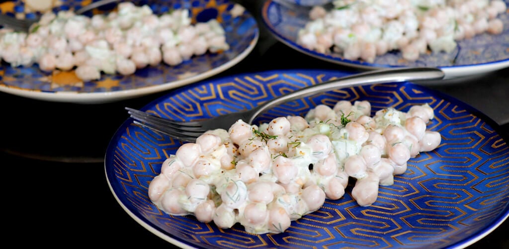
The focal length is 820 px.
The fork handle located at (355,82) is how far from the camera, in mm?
478 millimeters

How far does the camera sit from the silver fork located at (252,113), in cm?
47.6 centimeters

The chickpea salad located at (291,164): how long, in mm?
149 millimeters

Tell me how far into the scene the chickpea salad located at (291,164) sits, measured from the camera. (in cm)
40.3 centimeters

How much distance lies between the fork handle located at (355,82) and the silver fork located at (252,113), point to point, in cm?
6.3 centimeters

